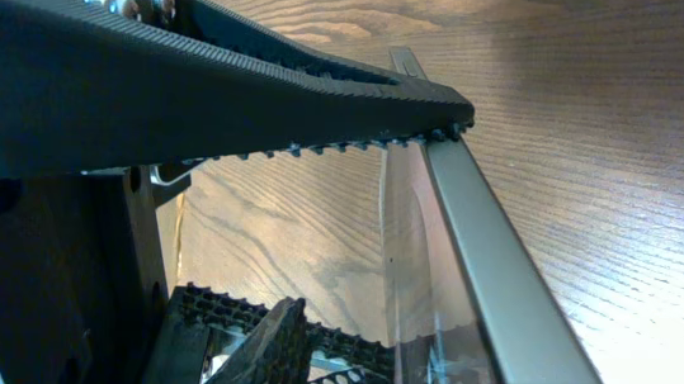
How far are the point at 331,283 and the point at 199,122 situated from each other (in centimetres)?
33.8

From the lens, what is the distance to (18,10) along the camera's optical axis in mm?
38

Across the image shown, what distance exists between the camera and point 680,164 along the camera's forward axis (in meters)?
0.163

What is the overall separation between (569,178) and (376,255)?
0.162m

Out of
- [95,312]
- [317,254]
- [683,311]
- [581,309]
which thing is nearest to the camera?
[95,312]

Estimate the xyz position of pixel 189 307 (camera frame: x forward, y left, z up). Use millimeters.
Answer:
(135, 49, -37)

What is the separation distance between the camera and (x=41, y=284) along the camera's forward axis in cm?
6.9

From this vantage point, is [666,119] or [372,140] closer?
[372,140]

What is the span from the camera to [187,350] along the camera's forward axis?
0.124 meters

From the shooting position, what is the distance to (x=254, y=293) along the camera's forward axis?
0.515 metres

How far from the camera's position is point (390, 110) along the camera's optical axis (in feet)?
0.214

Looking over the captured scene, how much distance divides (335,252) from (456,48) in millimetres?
200

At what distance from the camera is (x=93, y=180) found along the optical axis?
91 millimetres

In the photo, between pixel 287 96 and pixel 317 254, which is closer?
pixel 287 96

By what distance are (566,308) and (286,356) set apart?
17.0 cm

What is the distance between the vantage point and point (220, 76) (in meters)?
0.050

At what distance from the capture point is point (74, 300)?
8.2cm

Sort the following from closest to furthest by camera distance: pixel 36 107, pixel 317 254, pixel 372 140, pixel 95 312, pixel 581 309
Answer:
pixel 36 107
pixel 372 140
pixel 95 312
pixel 581 309
pixel 317 254

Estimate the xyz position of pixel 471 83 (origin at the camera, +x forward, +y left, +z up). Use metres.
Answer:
(0.249, -0.080, 0.068)

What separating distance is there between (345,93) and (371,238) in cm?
27.4

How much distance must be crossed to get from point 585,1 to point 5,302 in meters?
0.240

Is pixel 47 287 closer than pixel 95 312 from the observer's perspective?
Yes

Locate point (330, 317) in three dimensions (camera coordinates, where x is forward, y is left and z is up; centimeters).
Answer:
(37.9, 1.0, -11.4)
